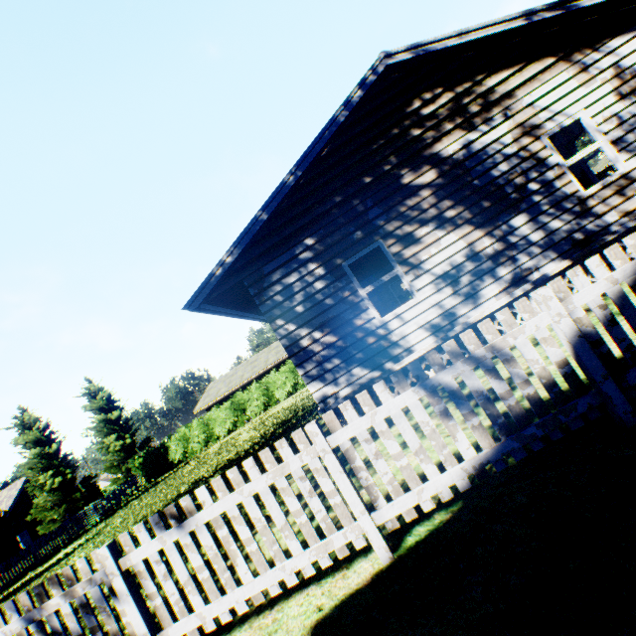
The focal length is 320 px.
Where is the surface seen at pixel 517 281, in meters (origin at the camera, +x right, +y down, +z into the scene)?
(4.20, -0.77, 6.71)

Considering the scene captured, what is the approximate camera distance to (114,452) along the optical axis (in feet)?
103

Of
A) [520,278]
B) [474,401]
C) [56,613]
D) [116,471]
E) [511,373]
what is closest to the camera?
[511,373]

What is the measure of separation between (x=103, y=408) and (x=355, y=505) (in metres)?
37.7

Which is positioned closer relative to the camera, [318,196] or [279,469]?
[279,469]

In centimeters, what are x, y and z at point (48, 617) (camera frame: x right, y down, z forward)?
(-281, 312, 331)

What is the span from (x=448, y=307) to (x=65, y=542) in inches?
1125

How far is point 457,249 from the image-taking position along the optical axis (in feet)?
22.5

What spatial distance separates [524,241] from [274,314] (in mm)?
5579

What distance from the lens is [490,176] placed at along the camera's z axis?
22.6ft

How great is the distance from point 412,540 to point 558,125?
8.40 metres

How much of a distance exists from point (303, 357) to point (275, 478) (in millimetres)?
4053

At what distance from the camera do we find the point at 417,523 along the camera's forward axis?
3.15 m

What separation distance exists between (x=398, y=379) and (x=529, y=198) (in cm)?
613

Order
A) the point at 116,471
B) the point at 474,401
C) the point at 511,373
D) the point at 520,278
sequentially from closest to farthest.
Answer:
the point at 511,373 → the point at 474,401 → the point at 520,278 → the point at 116,471

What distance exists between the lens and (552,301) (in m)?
2.85

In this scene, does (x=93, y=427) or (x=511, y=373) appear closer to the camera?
(x=511, y=373)

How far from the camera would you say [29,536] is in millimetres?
33719

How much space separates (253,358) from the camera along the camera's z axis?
36.8m

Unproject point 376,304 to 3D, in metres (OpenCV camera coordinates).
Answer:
(3.08, -0.71, 16.88)

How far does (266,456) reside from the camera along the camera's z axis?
3.15 meters

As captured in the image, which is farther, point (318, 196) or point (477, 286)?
point (318, 196)

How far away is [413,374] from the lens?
9.95 feet
